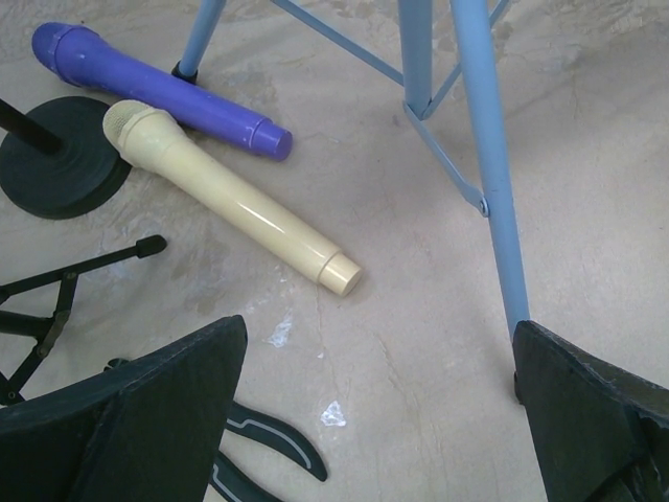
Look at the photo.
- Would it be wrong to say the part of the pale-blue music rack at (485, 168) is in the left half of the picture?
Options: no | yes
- yes
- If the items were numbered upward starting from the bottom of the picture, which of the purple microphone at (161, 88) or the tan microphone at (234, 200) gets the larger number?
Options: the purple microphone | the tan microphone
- the purple microphone
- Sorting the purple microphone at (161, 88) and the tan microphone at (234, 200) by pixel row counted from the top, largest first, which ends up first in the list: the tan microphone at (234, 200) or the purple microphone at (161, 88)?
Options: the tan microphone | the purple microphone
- the tan microphone
